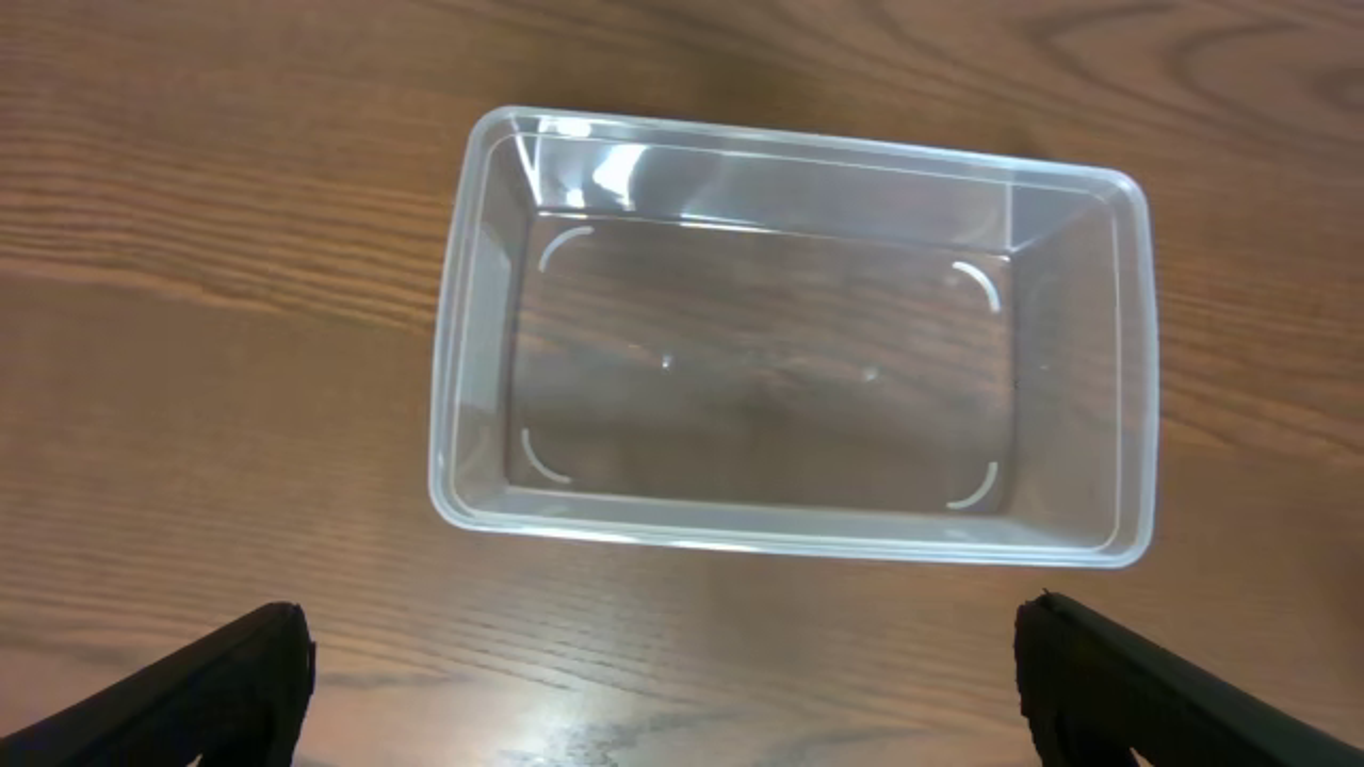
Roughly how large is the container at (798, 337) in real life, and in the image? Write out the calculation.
Physical size ≈ 32.1 cm
Edge pixels: (440, 314), (1156, 373)
Apparent size = √((1156 − 440)² + (373 − 314)²) = 718 px
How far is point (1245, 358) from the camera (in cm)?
42.5
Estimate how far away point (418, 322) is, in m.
0.390
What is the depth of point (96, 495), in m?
0.367
